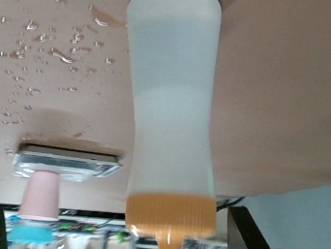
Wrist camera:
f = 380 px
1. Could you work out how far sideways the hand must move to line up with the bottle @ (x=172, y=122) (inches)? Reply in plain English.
The lateral shift required before the jaws line up with the bottle @ (x=172, y=122) is 1.2 inches right.
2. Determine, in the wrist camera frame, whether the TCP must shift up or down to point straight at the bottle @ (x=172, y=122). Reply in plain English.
Judging by the wrist camera, the tool tip reaches alignment with the bottle @ (x=172, y=122) by moving up.
